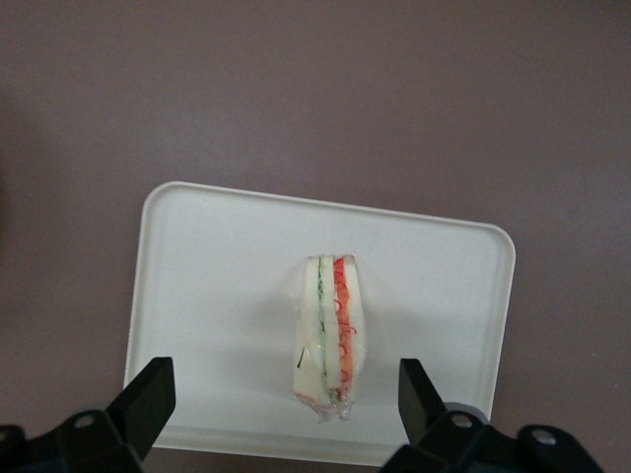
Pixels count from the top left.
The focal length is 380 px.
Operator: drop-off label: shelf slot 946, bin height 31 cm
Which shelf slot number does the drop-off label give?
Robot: The label gives shelf slot 946.
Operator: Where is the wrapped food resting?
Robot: The wrapped sandwich is resting on the white tray.
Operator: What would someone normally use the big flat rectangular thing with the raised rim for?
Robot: It is normally used for carrying or serving food and other items.
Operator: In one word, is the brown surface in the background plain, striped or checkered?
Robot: Plain
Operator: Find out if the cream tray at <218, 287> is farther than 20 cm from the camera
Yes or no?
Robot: Yes.
